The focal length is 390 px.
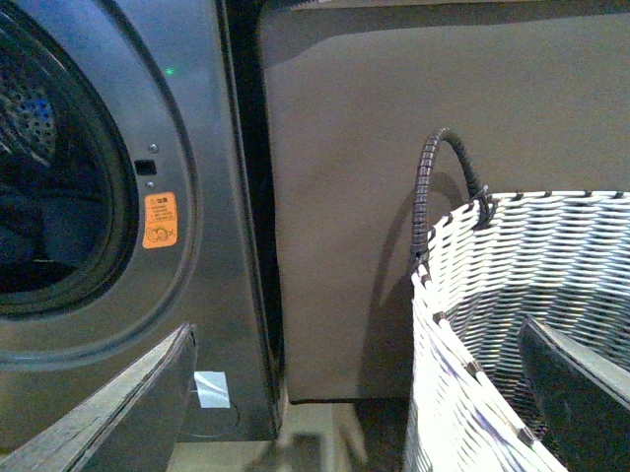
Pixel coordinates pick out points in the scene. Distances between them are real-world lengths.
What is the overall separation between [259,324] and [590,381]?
434 mm

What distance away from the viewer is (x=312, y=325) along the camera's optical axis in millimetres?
506

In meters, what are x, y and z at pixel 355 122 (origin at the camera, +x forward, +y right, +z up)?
(0.372, 0.038, 0.107)

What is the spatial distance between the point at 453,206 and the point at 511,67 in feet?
0.463

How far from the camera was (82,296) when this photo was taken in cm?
46.7

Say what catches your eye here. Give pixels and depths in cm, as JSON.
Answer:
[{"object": "white woven basket", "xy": [514, 257], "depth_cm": 43.1}]

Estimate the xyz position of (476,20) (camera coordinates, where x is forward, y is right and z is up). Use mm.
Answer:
(328, 135, 181)

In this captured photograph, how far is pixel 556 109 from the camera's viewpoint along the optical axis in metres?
0.363

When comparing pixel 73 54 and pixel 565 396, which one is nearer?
pixel 565 396

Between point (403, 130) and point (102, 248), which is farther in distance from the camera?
point (102, 248)

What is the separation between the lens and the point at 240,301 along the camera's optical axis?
1.491 ft

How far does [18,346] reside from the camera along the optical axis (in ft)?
1.658

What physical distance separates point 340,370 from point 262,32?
42.7 centimetres

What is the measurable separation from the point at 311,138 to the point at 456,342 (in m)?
0.242

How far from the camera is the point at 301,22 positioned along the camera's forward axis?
333mm

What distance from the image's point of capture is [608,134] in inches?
14.72

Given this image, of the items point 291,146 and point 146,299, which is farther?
point 146,299

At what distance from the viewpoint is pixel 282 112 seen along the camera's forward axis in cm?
37.0
